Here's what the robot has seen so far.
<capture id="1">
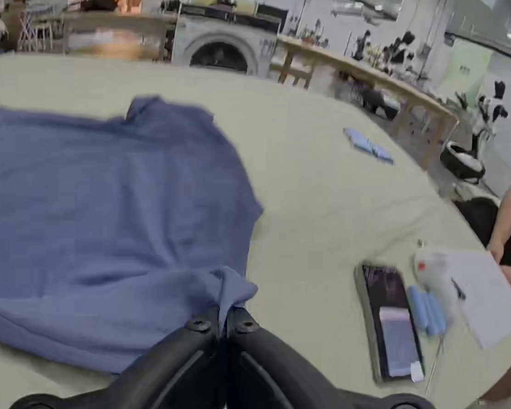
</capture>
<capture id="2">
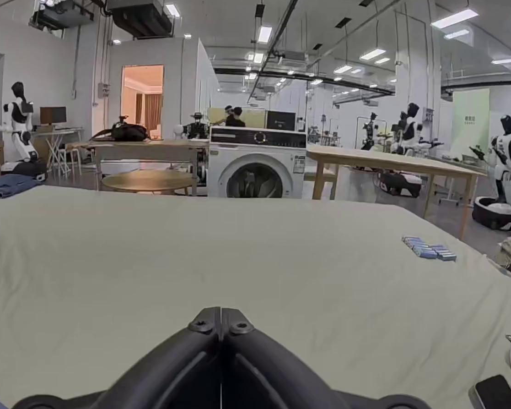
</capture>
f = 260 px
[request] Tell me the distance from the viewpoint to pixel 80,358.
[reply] 23.6 centimetres
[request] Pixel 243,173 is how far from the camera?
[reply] 159.2 centimetres
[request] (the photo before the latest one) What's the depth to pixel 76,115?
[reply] 40.8 centimetres
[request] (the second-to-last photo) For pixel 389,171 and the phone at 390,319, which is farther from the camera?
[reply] Pixel 389,171
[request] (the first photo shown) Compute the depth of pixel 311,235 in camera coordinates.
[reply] 35.0 centimetres
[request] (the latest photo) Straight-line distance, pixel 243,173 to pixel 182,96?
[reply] 523.4 centimetres
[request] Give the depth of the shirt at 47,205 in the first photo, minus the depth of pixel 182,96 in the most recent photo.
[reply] -564.0 centimetres
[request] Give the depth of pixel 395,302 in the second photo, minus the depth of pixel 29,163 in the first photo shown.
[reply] 16.3 centimetres
